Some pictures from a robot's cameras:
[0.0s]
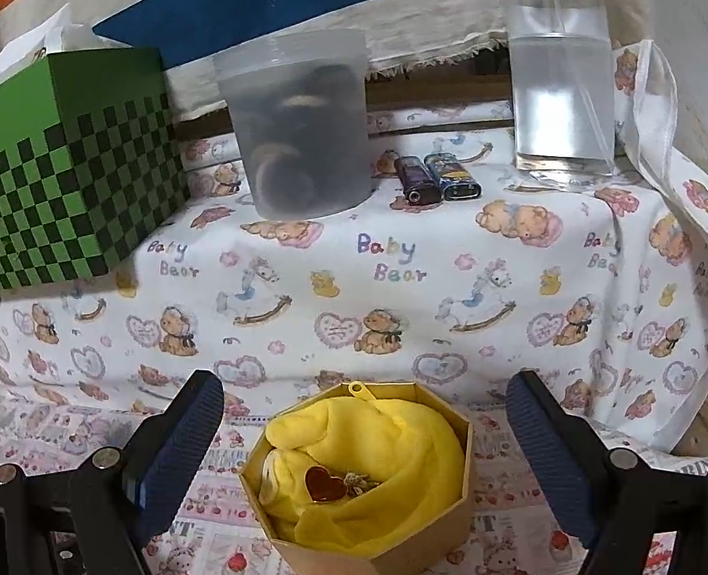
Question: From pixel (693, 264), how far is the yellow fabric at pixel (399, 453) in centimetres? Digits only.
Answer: 23.9

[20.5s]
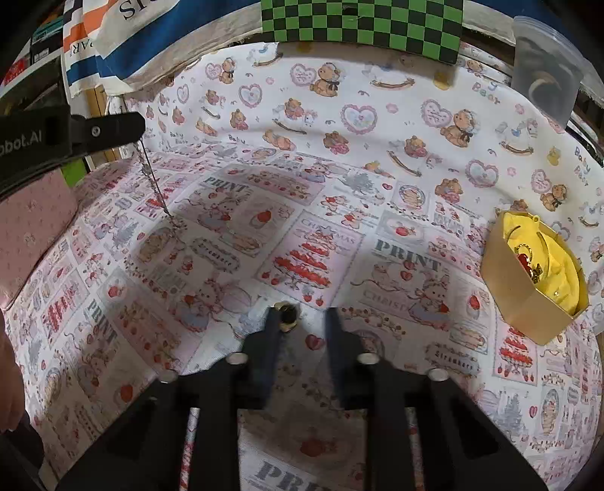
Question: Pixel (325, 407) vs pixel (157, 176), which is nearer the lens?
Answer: pixel (325, 407)

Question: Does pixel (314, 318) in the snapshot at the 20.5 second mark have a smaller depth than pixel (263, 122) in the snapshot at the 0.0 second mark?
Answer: Yes

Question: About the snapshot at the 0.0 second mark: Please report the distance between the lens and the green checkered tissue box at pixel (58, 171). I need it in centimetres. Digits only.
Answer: 17.2

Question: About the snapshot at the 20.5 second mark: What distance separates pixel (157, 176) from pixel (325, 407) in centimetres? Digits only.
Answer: 30.9

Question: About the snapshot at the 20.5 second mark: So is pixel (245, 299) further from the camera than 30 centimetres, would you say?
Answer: No

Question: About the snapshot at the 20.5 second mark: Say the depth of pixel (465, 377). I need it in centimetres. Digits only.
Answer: 10.0

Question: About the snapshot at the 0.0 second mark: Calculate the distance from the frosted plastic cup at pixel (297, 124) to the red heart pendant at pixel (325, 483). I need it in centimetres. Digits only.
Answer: 19.9

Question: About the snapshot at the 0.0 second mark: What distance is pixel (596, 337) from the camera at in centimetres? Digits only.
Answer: 24.0

